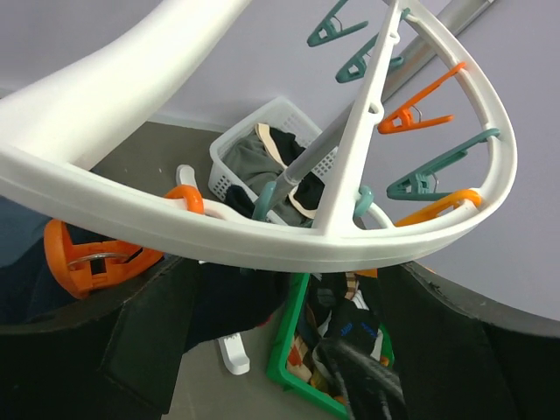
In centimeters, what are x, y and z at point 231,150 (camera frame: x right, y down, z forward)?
(-10.3, -11.8, 66.4)

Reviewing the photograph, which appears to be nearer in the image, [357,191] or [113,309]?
[113,309]

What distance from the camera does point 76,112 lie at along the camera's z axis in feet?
0.293

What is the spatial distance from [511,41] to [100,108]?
0.879 m

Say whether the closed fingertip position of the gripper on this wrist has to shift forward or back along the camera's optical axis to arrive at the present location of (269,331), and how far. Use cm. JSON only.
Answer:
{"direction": "forward", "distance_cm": 44.0}

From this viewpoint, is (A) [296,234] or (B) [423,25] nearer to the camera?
(A) [296,234]

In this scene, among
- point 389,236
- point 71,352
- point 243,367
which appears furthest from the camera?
point 243,367

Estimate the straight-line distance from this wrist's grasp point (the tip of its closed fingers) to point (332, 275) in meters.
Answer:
0.577

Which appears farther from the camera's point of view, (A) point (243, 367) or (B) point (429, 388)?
(A) point (243, 367)

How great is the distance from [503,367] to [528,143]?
2.601 ft

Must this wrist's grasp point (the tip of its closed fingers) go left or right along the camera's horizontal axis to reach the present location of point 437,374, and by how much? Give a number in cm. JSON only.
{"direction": "right", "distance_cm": 3.9}

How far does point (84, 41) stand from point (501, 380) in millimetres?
655

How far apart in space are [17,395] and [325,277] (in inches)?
26.14

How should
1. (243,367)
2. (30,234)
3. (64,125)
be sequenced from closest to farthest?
(64,125) < (30,234) < (243,367)

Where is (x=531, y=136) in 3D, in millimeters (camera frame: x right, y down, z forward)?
(499, -151, 683)

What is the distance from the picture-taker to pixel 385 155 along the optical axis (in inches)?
37.11

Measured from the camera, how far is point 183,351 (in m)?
0.128

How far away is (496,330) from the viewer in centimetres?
6.4

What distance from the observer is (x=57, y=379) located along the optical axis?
0.060 meters

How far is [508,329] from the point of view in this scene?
61mm

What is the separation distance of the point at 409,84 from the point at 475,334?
37.00 inches

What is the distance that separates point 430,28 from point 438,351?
0.866 feet

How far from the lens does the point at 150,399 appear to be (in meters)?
0.099

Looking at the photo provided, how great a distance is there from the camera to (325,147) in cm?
37.5

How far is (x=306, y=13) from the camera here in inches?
24.91

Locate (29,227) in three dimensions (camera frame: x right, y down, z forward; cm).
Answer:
(-29.1, 2.0, 38.5)

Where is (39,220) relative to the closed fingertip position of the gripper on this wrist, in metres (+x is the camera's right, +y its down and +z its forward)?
(-0.287, -0.007, 0.246)
